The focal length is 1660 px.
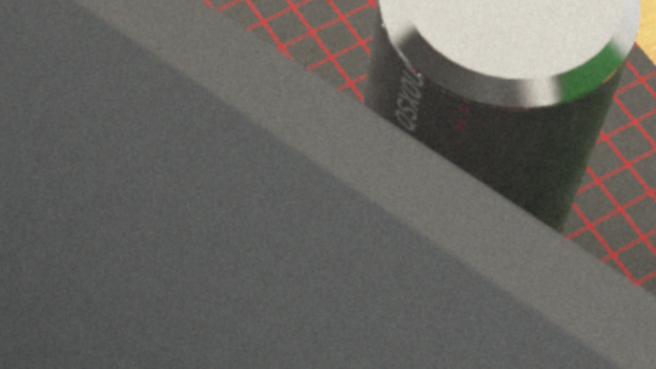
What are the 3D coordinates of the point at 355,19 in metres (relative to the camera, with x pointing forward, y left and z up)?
(0.497, -0.008, 0.049)

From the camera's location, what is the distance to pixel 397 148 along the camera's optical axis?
0.708ft

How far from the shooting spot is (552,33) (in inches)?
13.09

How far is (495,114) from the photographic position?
0.331 metres

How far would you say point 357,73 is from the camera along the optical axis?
1.598 feet

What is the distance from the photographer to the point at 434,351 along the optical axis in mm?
232

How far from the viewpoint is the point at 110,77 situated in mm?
236

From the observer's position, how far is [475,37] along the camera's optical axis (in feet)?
1.086

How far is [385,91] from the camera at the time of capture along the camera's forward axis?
1.147ft

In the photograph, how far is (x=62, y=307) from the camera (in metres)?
0.328
